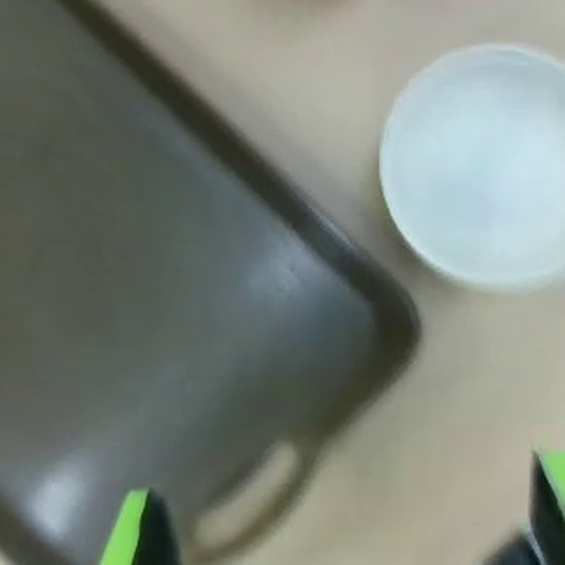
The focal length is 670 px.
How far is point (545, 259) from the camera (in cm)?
36.2
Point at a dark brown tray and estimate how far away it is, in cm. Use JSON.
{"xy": [73, 290], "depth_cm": 34.3}
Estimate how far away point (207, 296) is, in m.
0.35
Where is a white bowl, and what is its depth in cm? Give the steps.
Location: (502, 168)
Edge pixels: (501, 45), (501, 289)
Size in the image = 289 - 45 = 244 px
True size: about 13.5 cm
Depth = focal length * true size / size in the image = 670 * 13.5 / 244 = 37.1 cm
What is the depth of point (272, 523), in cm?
35.8
